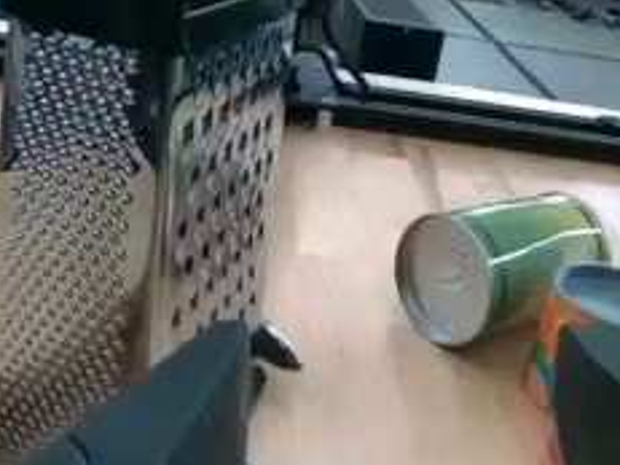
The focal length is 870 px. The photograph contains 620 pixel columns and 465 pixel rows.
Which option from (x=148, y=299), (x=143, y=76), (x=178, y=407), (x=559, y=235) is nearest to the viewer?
(x=178, y=407)

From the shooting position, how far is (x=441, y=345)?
0.448 m

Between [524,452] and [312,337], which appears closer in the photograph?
[524,452]

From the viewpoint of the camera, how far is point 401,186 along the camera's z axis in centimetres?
64.7

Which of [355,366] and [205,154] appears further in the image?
[355,366]

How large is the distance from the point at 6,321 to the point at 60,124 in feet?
0.234

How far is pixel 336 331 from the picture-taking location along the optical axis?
0.443 metres

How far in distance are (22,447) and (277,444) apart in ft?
0.349

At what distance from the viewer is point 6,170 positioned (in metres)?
0.260

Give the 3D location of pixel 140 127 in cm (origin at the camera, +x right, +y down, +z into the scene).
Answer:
(-4.7, -2.9, 24.2)

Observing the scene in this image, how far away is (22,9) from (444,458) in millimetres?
244

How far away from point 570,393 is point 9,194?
20.7 cm

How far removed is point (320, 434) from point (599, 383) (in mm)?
288

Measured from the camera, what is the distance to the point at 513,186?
0.688 m

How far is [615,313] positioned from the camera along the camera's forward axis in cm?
39.8

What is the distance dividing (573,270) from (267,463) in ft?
0.599

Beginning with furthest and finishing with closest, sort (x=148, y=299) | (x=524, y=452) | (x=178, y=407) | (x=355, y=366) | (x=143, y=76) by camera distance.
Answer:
(x=355, y=366)
(x=524, y=452)
(x=148, y=299)
(x=143, y=76)
(x=178, y=407)

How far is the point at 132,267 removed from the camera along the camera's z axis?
259 millimetres

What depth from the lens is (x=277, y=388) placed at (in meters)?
0.392

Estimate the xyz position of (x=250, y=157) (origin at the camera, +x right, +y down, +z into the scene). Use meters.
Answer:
(-0.021, -0.028, 0.317)

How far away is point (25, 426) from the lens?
29.0 centimetres

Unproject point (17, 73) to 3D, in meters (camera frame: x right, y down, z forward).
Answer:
(-0.083, -0.045, 0.247)
